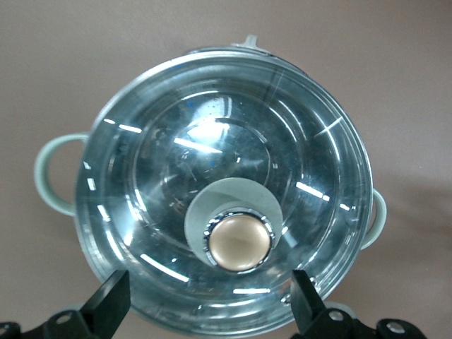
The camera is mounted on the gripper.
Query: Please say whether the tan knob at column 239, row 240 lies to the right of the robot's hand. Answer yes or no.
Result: Yes
